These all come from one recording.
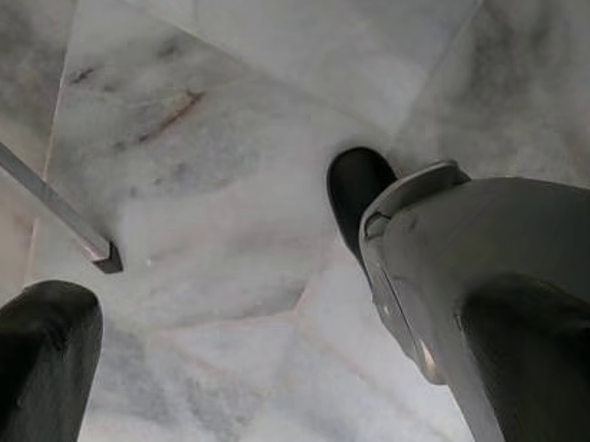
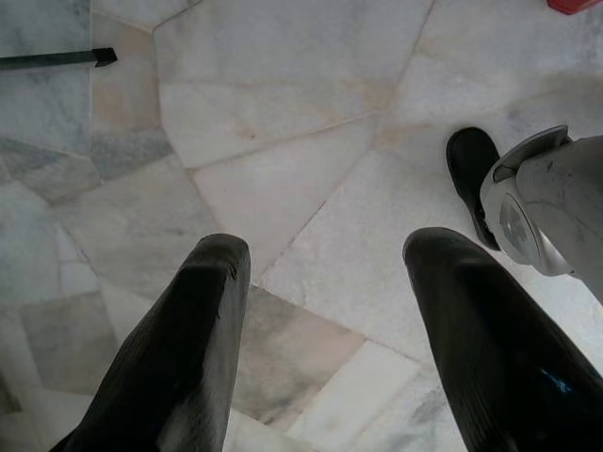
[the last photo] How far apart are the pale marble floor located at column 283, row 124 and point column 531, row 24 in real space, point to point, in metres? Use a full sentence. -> The real-world distance between the pale marble floor located at column 283, row 124 and point column 531, row 24 is approximately 0.382 metres.
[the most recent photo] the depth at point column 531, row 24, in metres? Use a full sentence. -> In camera coordinates, point column 531, row 24 has a depth of 0.534 metres.
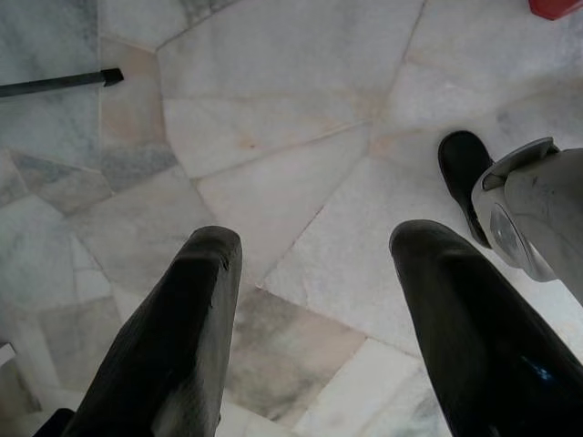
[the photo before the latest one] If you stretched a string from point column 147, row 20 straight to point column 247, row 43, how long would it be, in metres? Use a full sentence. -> The 3D distance between point column 147, row 20 and point column 247, row 43 comes to 0.176 metres.
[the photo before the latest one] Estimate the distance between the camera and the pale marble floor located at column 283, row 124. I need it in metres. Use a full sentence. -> The pale marble floor located at column 283, row 124 appears at a camera distance of 0.633 metres.
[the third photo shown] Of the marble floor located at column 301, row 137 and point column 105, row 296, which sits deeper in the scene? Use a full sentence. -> Of the marble floor located at column 301, row 137 and point column 105, row 296, the one farther from the camera is point column 105, row 296.
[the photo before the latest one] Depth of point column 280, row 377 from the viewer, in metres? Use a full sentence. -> Along the camera's viewing axis, point column 280, row 377 is 0.779 metres out.
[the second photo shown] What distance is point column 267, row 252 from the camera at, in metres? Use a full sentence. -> The camera sees point column 267, row 252 at a depth of 0.702 metres.
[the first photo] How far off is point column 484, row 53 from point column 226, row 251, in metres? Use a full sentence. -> A straight line from point column 226, row 251 to point column 484, row 53 would be 0.318 metres long.
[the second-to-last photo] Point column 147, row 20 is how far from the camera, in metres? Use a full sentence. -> The range from the camera to point column 147, row 20 is 0.626 metres.
